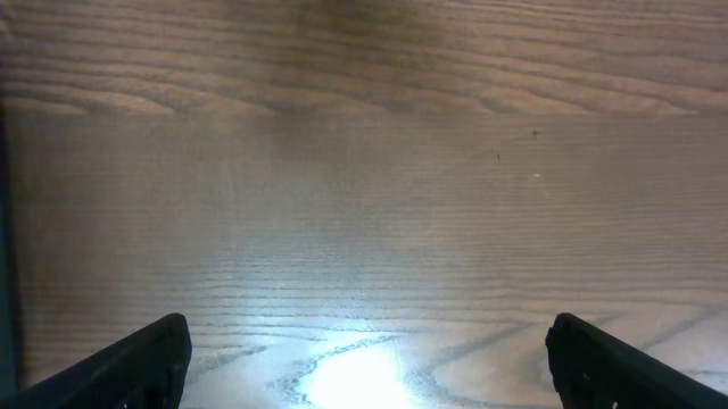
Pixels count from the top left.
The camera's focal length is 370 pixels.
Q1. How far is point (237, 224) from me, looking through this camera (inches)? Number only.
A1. 11.2

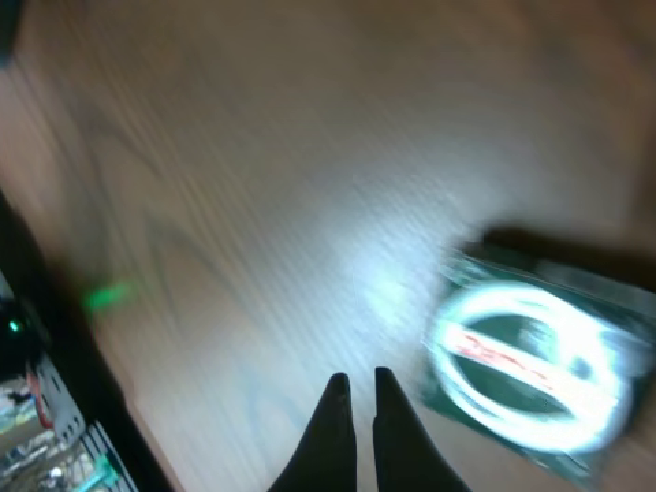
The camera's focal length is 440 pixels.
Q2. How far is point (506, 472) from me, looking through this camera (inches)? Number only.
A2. 7.0

